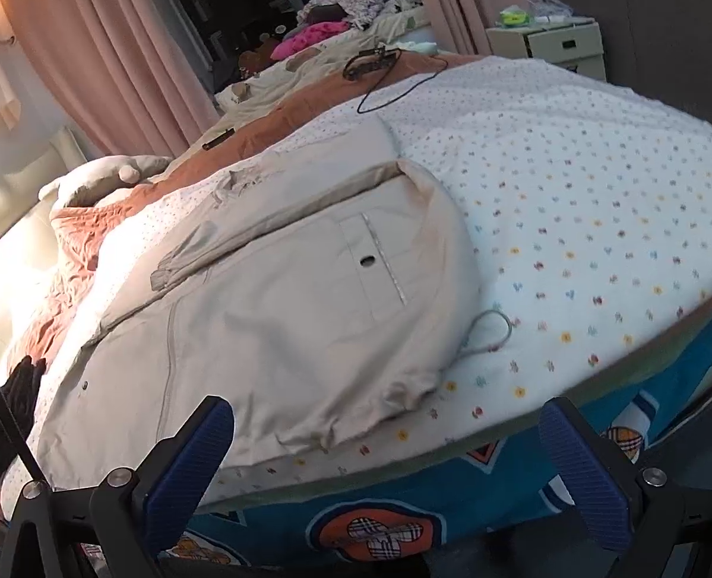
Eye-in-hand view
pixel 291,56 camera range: 154.0 centimeters
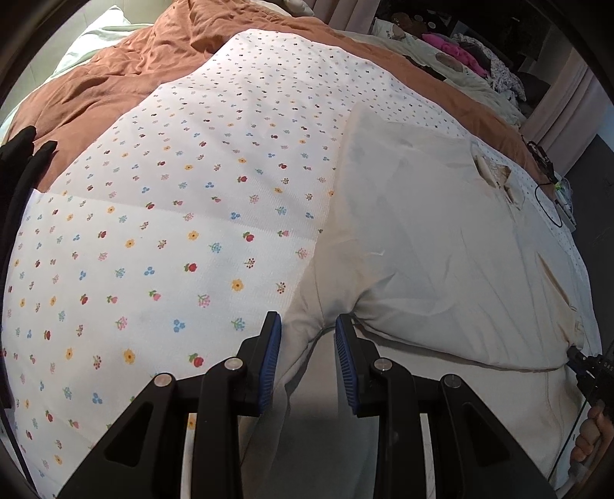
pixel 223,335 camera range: 11.2 centimeters
